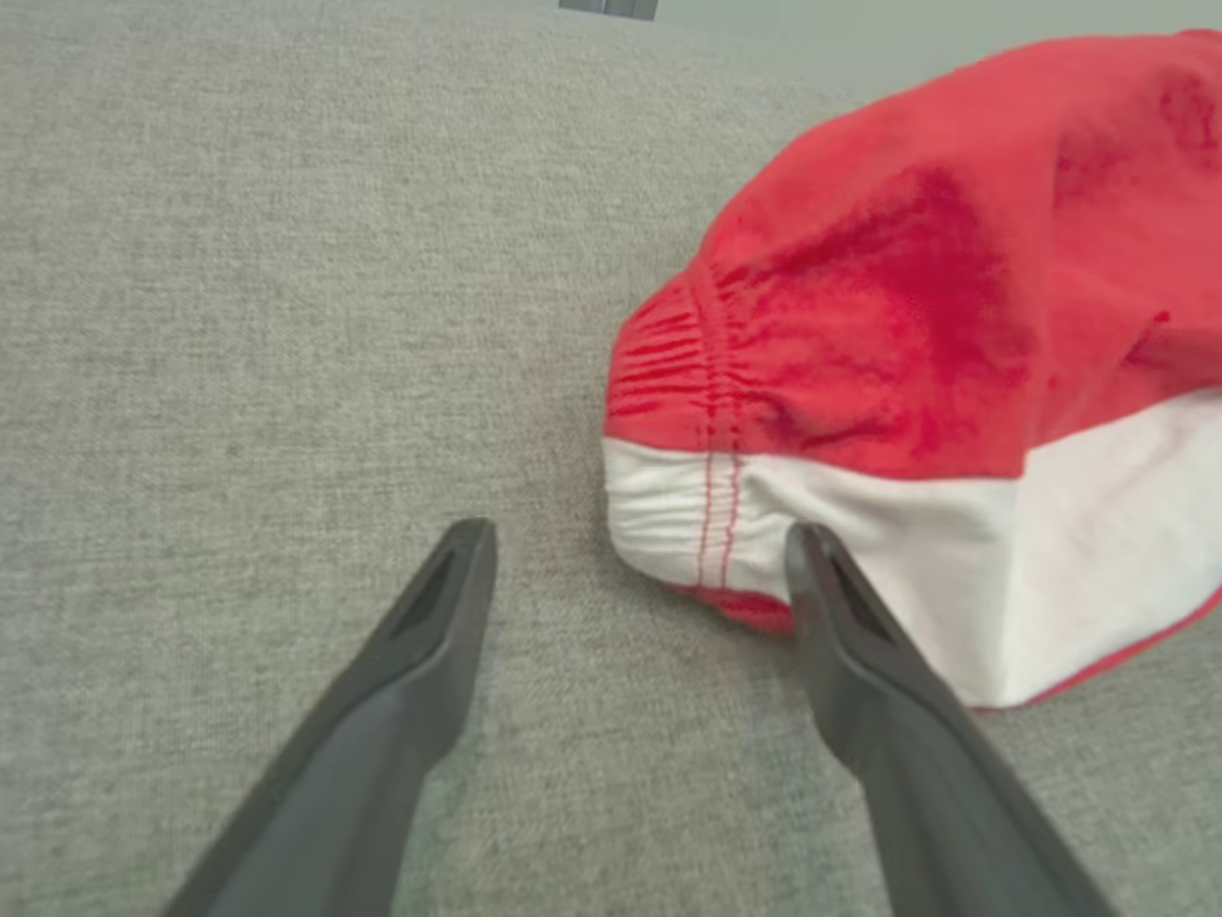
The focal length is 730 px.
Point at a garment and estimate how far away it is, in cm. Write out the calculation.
Pixel: (1093, 328)
Opposite edges: (979, 63), (1154, 639)
Apparent size = √((1154 − 979)² + (639 − 63)²) = 602 px
Real size ≈ 9.9 cm
Distance from the camera = focal length × real size / apparent size = 730 × 9.9 / 602 = 12.0 cm
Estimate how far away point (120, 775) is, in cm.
9.0
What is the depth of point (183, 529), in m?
0.110
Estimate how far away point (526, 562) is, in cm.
11.9
